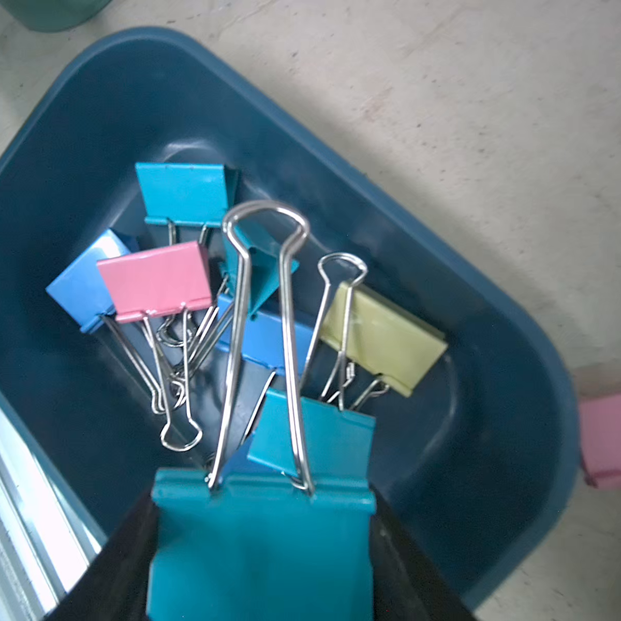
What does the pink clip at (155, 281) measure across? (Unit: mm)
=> 32mm
